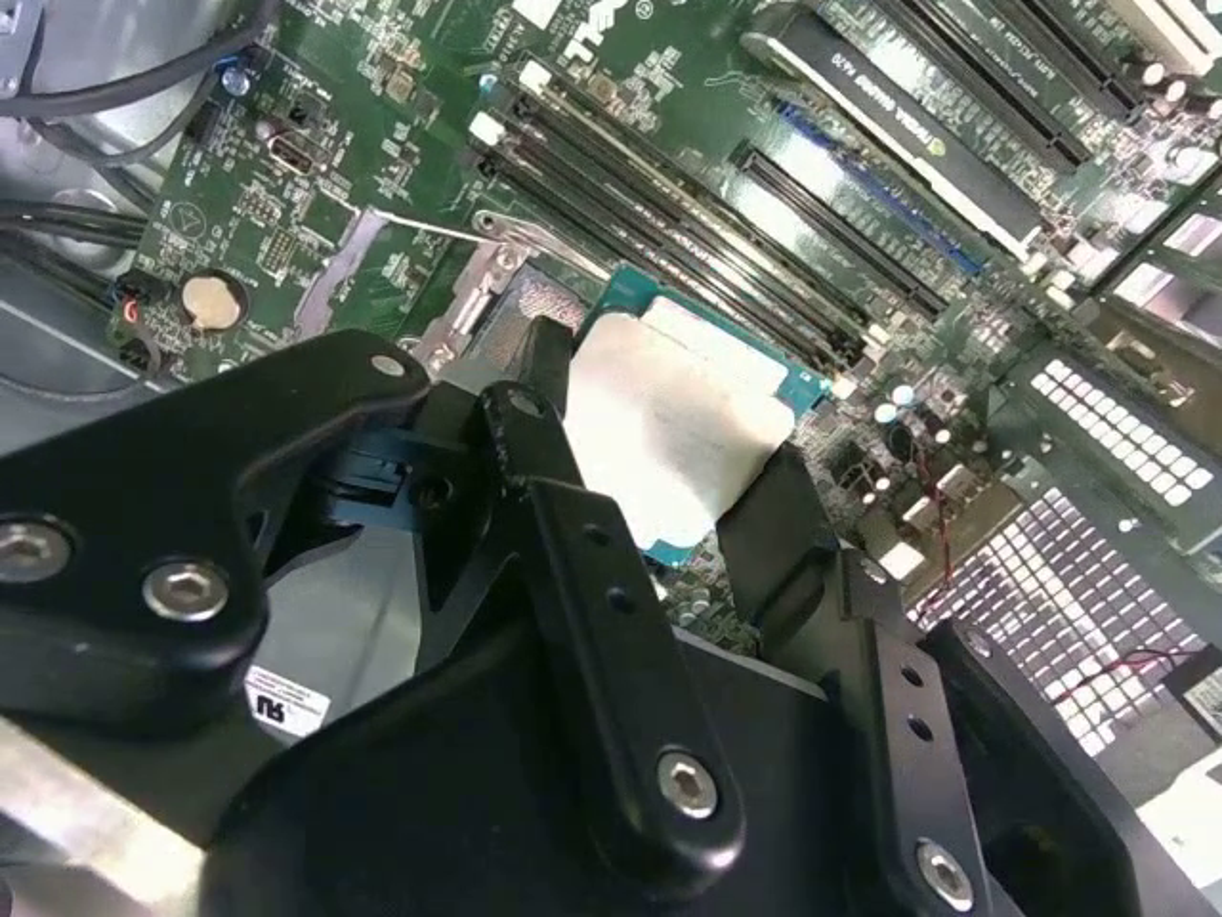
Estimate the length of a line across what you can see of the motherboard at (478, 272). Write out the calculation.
Actual size ≈ 35.2 cm
Opposite edges: (132, 272), (1116, 272)
Size in the image = 1116 − 132 = 984 px
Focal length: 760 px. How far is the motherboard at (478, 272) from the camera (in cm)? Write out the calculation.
Distance = focal length × actual size ÷ size in the image = 760 × 35.2 ÷ 984 = 27.2 cm
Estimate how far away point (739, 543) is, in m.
0.144
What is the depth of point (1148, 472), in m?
0.214
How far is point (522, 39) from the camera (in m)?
0.232
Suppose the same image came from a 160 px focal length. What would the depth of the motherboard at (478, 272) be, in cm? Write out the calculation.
Distance = focal length × actual size ÷ size in the image = 160 × 35.2 ÷ 984 = 5.7 cm
